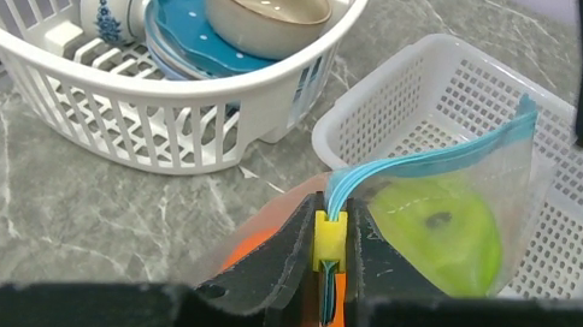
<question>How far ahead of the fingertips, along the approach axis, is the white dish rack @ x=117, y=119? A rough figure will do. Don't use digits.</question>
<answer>Twenty centimetres.</answer>
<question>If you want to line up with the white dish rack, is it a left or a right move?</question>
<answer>Left.</answer>
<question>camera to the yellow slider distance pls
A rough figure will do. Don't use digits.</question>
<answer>Twelve centimetres.</answer>
